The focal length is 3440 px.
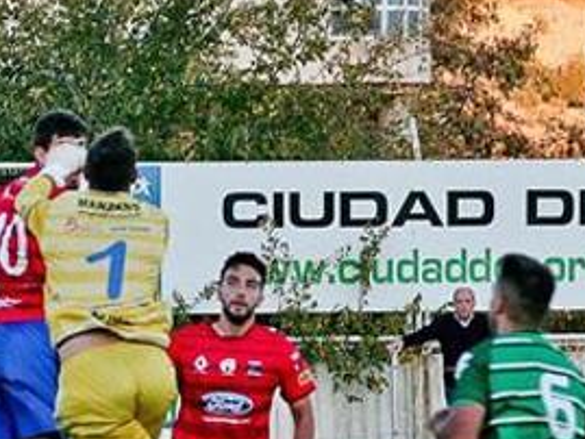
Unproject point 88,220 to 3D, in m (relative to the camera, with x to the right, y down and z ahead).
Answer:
(-0.78, 0.00, 13.17)

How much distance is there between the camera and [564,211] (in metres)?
29.4

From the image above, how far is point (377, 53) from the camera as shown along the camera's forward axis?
37.9m

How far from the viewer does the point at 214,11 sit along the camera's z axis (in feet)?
106

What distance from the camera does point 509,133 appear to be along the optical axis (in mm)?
65118

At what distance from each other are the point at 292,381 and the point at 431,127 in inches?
1577

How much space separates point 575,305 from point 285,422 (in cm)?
268

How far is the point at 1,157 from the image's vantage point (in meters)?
30.3

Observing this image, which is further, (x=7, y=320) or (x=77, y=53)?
(x=77, y=53)

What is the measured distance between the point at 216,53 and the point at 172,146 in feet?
5.51

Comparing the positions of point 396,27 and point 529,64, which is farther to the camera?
point 529,64

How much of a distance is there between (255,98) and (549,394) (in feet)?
68.7

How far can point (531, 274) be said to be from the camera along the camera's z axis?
10506mm

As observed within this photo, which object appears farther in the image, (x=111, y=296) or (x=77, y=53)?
(x=77, y=53)

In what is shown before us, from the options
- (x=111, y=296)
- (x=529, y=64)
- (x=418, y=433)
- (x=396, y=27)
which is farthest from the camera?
(x=529, y=64)

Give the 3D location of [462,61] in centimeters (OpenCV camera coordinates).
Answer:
(312, -290, 6347)

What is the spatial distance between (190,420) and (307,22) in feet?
65.2

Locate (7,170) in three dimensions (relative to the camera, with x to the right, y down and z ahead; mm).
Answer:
(-2379, -409, 28673)

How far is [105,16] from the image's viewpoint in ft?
104

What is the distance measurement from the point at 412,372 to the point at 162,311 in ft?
52.5

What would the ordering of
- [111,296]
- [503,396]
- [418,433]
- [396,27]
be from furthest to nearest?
[396,27] > [418,433] > [111,296] > [503,396]

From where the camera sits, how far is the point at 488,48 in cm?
6402

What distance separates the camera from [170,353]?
535 inches
